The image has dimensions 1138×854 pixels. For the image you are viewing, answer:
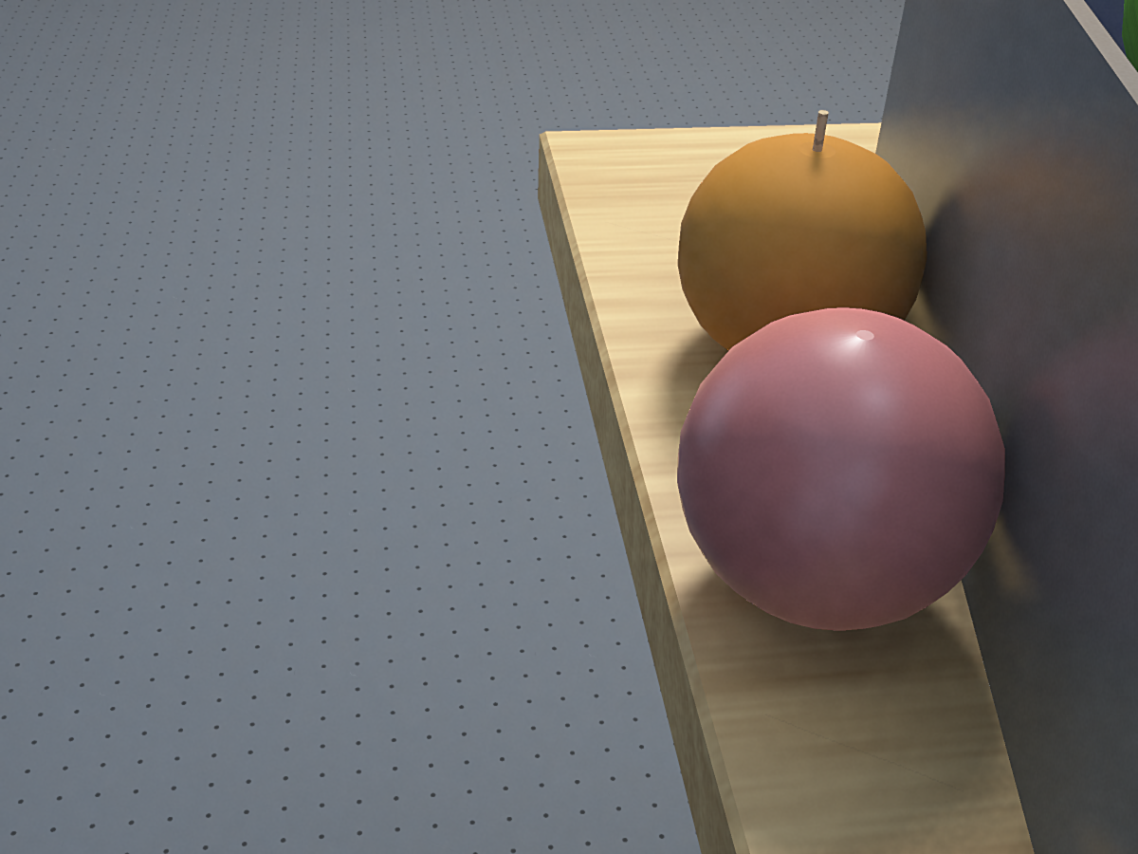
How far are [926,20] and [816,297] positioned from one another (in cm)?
9.7

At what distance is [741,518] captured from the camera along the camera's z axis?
0.252m

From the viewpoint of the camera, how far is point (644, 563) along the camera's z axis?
0.316 m

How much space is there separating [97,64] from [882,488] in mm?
2242

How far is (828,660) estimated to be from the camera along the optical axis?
0.276 meters

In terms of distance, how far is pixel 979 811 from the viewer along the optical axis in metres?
0.247

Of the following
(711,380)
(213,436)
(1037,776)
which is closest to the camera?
(1037,776)

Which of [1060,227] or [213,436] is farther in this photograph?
[213,436]

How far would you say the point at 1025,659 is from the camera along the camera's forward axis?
0.251 meters

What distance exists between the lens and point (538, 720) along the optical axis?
1141 mm

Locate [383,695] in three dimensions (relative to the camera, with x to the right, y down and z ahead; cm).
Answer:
(-16.4, 23.6, 115.7)

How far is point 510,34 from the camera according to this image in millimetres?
2394

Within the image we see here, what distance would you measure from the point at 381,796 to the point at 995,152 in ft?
2.944

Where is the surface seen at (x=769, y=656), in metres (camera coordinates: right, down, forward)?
(0.042, 0.048, 0.277)

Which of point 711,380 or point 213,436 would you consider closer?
point 711,380

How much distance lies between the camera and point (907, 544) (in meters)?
0.244

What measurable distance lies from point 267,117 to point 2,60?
1.695 ft

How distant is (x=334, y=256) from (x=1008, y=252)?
5.047 feet

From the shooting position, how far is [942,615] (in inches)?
11.34

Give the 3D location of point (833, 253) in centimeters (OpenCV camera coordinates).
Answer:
(6.4, -4.2, 31.9)

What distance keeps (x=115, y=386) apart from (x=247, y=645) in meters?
0.452

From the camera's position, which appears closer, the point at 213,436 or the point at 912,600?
the point at 912,600

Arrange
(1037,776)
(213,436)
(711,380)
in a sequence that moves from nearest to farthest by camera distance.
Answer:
(1037,776), (711,380), (213,436)
